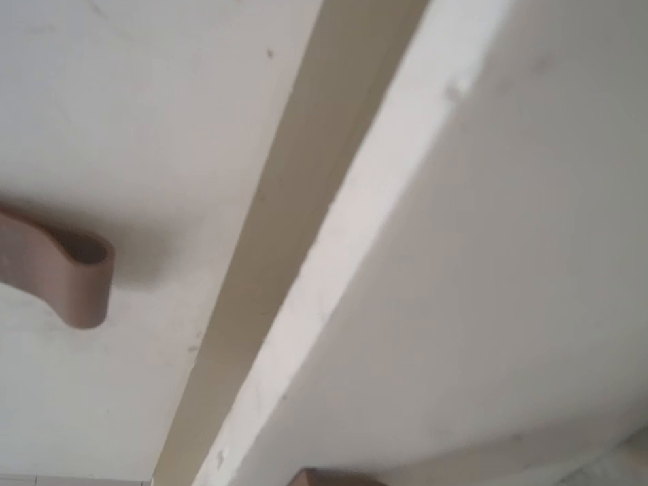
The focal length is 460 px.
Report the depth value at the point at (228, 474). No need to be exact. 8 centimetres.
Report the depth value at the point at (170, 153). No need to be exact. 10 centimetres.
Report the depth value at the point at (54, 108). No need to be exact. 9 centimetres.
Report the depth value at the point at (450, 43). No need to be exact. 4 centimetres.
